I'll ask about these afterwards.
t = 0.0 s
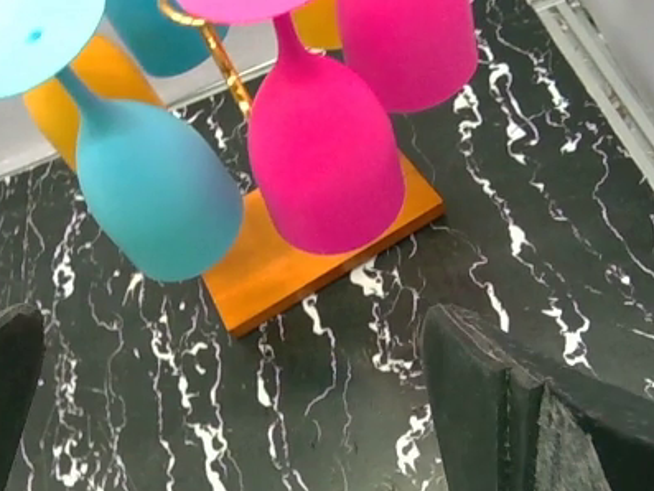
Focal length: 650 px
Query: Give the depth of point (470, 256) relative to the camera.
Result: About 55 centimetres
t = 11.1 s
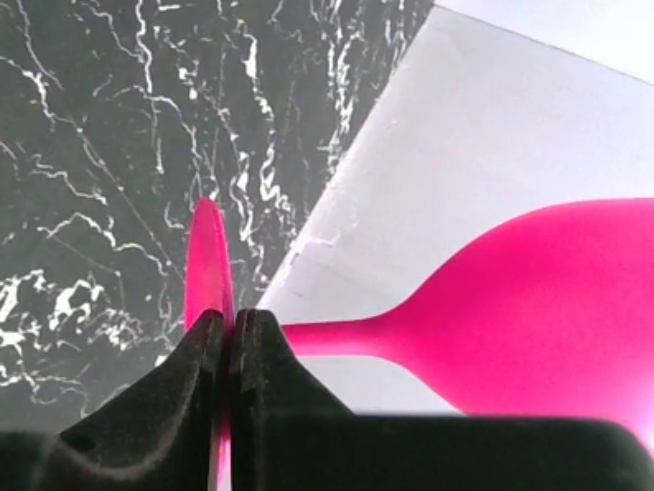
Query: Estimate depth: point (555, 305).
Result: About 17 centimetres
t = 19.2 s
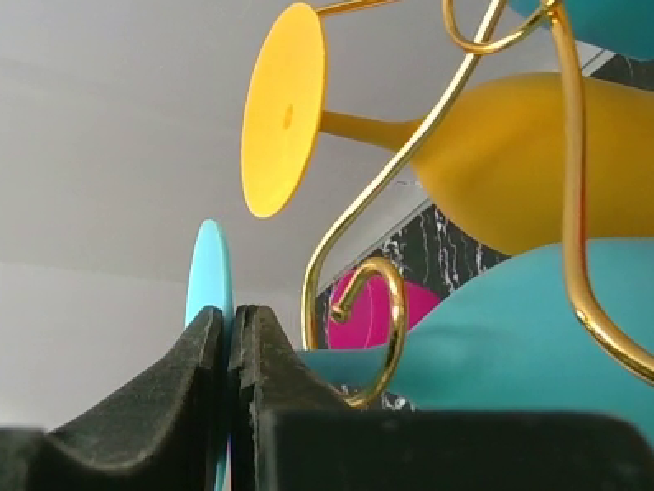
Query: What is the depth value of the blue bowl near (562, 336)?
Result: About 17 centimetres
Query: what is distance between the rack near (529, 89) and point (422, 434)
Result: About 24 centimetres
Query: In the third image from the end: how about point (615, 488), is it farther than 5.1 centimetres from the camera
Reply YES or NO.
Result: YES
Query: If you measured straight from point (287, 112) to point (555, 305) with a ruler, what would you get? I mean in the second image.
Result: About 38 centimetres
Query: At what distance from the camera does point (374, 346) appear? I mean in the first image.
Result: About 53 centimetres
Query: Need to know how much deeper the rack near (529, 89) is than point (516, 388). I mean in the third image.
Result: About 9 centimetres
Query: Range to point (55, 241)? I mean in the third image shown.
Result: About 87 centimetres
